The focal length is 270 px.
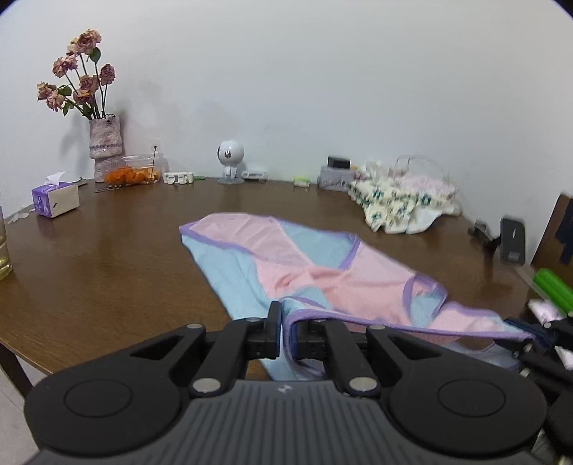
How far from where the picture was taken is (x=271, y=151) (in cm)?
84.6

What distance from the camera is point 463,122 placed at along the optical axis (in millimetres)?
728

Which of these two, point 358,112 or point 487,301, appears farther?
point 358,112

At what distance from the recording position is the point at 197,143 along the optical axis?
846 millimetres

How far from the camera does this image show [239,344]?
81 mm

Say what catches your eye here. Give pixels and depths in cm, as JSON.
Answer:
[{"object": "pink-and-blue garment", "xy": [304, 265], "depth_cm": 36.5}]

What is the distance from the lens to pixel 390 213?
0.55 meters

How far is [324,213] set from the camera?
0.60 m

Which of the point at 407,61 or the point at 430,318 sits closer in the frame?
the point at 430,318

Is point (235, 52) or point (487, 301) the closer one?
point (487, 301)

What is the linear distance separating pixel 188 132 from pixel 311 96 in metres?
0.43

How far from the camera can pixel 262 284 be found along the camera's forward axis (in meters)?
0.32

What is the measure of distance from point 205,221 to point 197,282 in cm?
19.1

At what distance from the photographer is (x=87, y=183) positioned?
2.604 ft

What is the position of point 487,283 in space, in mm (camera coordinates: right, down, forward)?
(330, 68, 353)

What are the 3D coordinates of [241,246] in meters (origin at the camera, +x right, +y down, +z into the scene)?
(-0.070, 0.007, 0.400)

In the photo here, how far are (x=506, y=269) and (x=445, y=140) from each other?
22.05 inches

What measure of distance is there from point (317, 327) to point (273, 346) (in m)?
0.02
